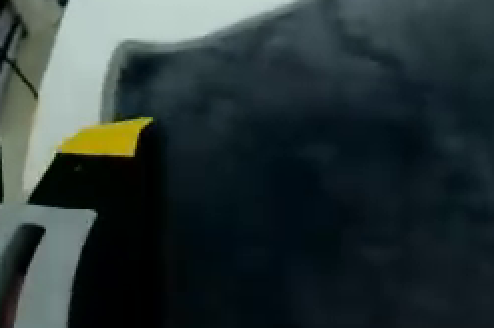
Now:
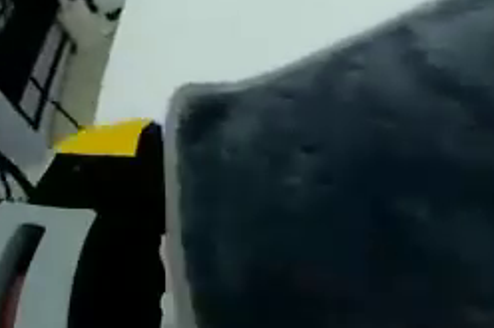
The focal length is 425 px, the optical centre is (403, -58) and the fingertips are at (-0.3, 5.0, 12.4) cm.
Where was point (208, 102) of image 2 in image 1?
[146, 59]
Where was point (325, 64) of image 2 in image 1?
[255, 29]
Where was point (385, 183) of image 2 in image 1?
[298, 133]
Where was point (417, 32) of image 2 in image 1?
[342, 3]
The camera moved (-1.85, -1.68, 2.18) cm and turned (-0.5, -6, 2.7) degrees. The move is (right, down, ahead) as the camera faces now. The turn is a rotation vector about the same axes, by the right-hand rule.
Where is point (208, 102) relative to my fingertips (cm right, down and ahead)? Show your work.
In image 1: (146, 59)
Lens distortion: noticeable, but triangulation still works here
With the camera's turn undone = (146, 59) rotated by (0.5, 6, -2.7) degrees = (209, 59)
Disparity in y = 59 - 102 = -43 px
Pixels from centre = 59 - (-58) = 117 px
Depth = (focal length * move down - pixels from centre * move ahead) / disparity = (425 * (-1.68) - 117 * 2.18) / (-43) = (-714 - 255.06) / (-43) = -969.06 / (-43) = 22.5 cm
Right of the camera: about -11.9 cm
Down from the camera: about 9.8 cm
From the fingertips = (right, down, depth) - fingertips = (-11.9, 9.8, 22.5) - (-0.3, 5.0, 12.4) = (-11.6, 4.8, 10.1) cm
Between the fingers? no
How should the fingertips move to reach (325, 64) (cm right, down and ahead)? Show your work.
In image 1: (255, 29)
Lens distortion: noticeable, but triangulation still works here
With the camera's turn undone = (255, 29) rotated by (0.5, 6, -2.7) degrees = (308, 28)
Disparity in y = 28 - 64 = -36 px
Pixels from centre = 28 - (-58) = 86 px
Depth = (focal length * move down - pixels from centre * move ahead) / disparity = (425 * (-1.68) - 86 * 2.18) / (-36) = (-714 - 187.48) / (-36) = -901.48 / (-36) = 25.0 cm
Right of the camera: about -4.8 cm
Down from the camera: about 7.5 cm
From the fingertips = (right, down, depth) - fingertips = (-4.8, 7.5, 25.0) - (-0.3, 5.0, 12.4) = (-4.5, 2.5, 12.6) cm
Between the fingers? no
